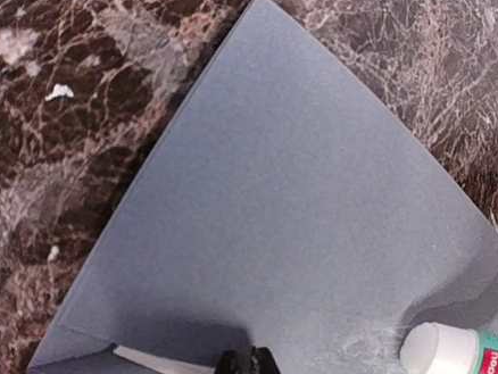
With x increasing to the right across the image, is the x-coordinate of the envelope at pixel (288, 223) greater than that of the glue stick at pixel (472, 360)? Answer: no
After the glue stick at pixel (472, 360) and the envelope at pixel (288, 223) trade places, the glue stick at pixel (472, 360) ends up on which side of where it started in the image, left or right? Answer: left
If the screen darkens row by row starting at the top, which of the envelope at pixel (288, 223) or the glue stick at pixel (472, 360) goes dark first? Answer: the envelope
